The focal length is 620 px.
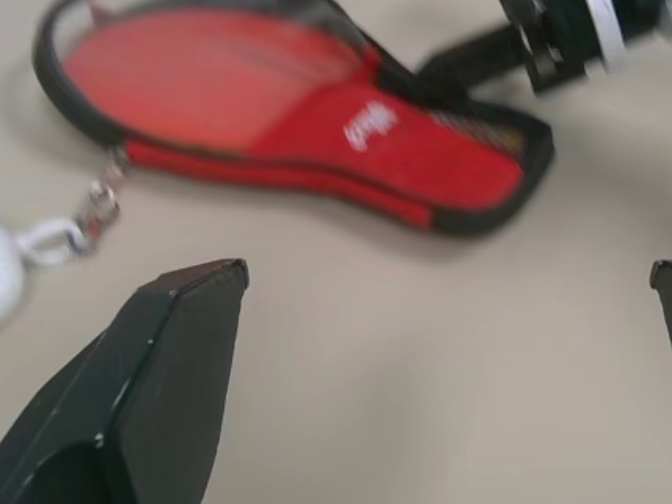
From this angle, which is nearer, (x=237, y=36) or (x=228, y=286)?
(x=228, y=286)

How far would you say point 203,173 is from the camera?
0.947ft

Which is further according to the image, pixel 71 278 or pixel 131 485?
pixel 71 278

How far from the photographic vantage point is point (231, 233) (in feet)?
0.884

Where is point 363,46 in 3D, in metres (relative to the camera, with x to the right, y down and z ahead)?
(0.016, -0.121, 0.360)

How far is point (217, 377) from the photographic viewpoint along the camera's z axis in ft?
0.291

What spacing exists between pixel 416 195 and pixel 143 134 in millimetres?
130

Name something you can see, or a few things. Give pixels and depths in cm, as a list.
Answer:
- small metal clasp (96, 201): 27.9 cm

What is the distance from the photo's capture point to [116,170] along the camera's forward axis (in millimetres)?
293

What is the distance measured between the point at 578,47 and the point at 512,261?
0.356 ft

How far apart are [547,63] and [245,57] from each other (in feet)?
0.552

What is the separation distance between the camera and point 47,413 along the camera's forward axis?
65 millimetres

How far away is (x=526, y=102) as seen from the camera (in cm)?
35.9

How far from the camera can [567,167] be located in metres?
0.318

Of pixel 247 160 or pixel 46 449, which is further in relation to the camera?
pixel 247 160

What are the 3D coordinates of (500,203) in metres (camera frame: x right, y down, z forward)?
(0.072, -0.021, 0.269)

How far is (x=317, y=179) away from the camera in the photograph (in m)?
0.280
